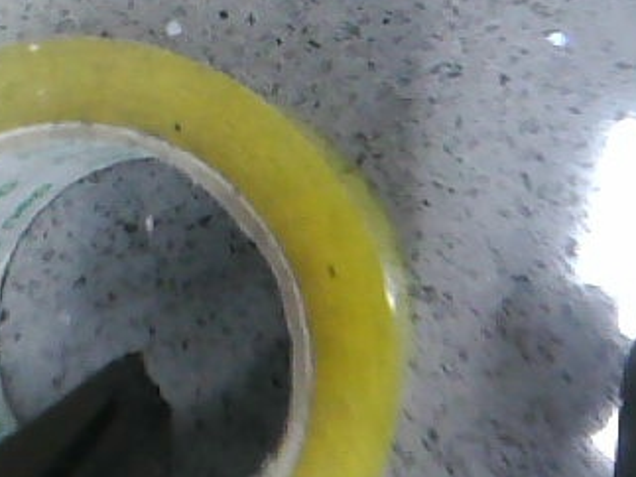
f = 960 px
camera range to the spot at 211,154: 16.8 centimetres
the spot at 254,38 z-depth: 21.5 centimetres
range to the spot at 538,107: 20.4 centimetres
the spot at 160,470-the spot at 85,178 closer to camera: the spot at 160,470
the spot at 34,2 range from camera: 22.3 centimetres
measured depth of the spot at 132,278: 22.0 centimetres
